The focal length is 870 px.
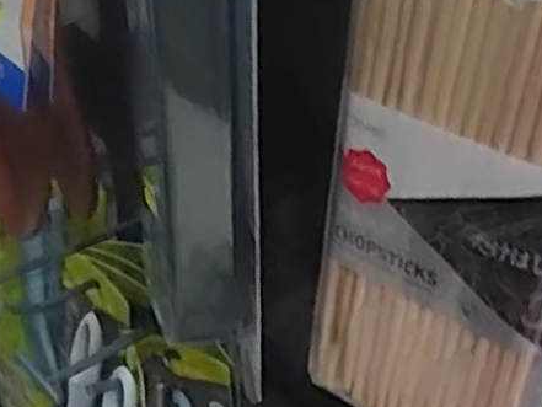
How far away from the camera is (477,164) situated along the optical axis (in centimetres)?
29.7

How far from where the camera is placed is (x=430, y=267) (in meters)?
0.328

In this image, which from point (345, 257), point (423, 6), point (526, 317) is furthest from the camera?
point (345, 257)

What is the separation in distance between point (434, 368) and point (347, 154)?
0.093m

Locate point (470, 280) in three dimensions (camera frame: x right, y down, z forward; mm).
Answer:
(72, 28, 318)

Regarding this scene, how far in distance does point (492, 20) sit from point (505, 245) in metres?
0.080

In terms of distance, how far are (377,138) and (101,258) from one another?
1.068 ft

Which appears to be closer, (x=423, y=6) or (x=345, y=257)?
(x=423, y=6)

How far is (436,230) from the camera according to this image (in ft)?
1.045

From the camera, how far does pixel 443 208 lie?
313mm

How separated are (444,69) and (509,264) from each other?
0.237ft

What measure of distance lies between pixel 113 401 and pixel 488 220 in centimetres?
29.4

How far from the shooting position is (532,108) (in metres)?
0.276

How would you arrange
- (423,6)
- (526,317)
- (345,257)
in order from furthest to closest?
(345,257) → (526,317) → (423,6)

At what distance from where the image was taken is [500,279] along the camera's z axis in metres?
0.310

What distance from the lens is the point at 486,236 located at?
1.004 feet

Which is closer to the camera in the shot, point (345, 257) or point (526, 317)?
point (526, 317)

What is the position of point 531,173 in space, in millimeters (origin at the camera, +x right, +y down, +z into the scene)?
(85, -10, 285)

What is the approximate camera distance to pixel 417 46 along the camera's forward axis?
0.960ft

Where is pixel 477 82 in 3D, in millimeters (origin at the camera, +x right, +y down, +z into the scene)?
(68, -40, 284)

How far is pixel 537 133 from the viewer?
0.278 metres

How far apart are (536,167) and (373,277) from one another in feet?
0.297
